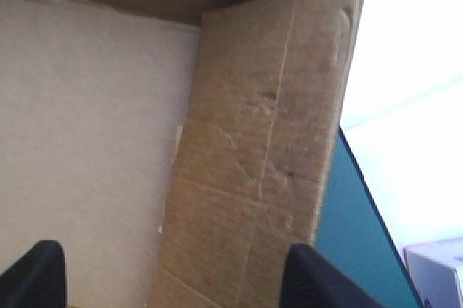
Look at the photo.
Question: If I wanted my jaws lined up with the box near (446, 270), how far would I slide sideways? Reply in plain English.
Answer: From here, 19 centimetres right.

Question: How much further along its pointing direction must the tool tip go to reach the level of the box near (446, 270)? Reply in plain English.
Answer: 18 centimetres from the fingertips.

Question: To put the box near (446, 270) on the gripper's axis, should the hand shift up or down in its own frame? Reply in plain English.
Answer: The gripper should go down.

